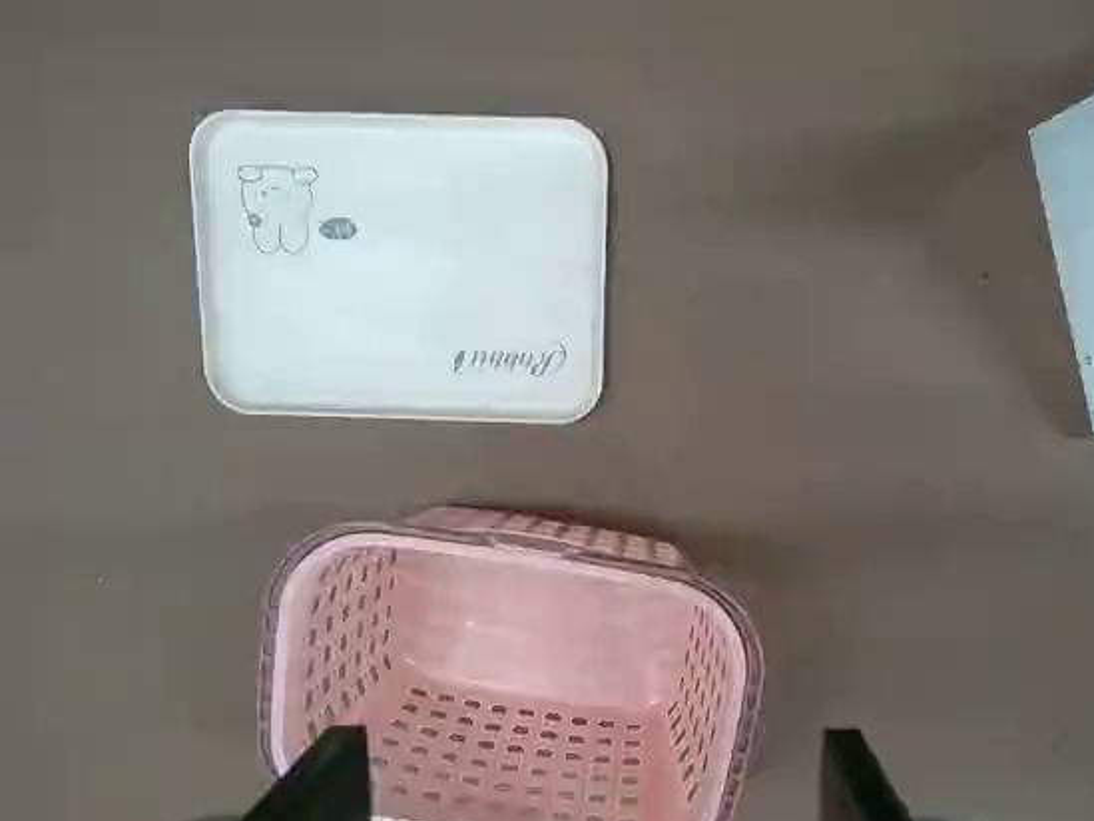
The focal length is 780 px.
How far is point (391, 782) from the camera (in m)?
0.527
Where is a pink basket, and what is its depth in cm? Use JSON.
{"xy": [521, 688], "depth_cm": 64.0}
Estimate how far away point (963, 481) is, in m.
0.611
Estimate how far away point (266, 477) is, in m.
0.619
